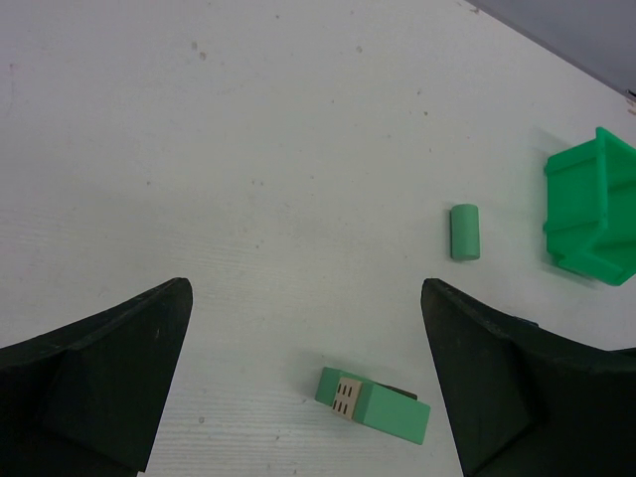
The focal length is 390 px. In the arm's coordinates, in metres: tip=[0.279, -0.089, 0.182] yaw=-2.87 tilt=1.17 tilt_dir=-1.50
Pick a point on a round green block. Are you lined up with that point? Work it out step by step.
Round green block: at (464, 214)
Going straight down, the gripper lands at: (212, 330)
Gap right in the image ≈ 0.261 m
Gap up in the image ≈ 0.131 m
Image right, in the arm's axes = (cos(yaw), sin(yaw)) = (cos(-2.87), sin(-2.87)) = (-0.963, -0.268)
Image up, in the arm's axes = (-sin(yaw), cos(yaw)) = (0.268, -0.963)
Move = gap right × image right + gap up × image up = 0.261 × (-0.963, -0.268) + 0.131 × (0.268, -0.963) = (-0.216, -0.196) m
Goal = tip + move = (0.279, -0.089) + (-0.216, -0.196) = (0.063, -0.285) m
Distance to move = √((-0.216)² + (-0.196)²) = 0.292 m
Lined up (within 0.02 m)? 0.292 ≥ 0.02, so no
